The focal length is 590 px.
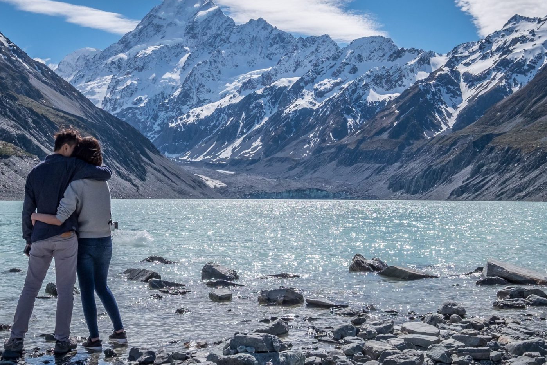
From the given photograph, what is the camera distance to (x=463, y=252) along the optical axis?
42004 mm

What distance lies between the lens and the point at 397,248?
44.4m

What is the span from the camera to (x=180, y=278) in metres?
26.4

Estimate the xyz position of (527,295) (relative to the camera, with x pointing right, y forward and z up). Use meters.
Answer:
(8.95, 21.46, -3.99)

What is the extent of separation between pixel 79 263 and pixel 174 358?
272 cm

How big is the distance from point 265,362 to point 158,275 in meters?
15.6

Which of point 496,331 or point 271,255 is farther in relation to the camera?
point 271,255

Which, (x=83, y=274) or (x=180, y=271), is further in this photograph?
(x=180, y=271)

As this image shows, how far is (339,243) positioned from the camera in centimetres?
4847

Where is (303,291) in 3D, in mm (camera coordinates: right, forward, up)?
(1139, 23155, -4251)

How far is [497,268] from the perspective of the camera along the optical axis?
2607 centimetres

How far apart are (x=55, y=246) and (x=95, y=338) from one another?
95.3 inches

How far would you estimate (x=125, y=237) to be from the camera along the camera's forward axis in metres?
47.9

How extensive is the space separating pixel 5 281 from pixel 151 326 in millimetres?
10786

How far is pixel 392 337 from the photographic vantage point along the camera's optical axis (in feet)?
46.1

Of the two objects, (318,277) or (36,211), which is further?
(318,277)

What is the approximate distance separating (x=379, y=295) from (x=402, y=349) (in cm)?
971

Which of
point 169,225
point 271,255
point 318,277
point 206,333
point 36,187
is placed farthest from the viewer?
point 169,225

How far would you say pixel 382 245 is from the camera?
47.6 meters

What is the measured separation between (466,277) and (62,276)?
839 inches

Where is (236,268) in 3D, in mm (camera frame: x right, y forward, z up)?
(-1971, 30792, -4504)

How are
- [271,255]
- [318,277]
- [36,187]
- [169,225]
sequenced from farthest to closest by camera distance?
1. [169,225]
2. [271,255]
3. [318,277]
4. [36,187]

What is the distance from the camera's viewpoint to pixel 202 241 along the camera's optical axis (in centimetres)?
4953
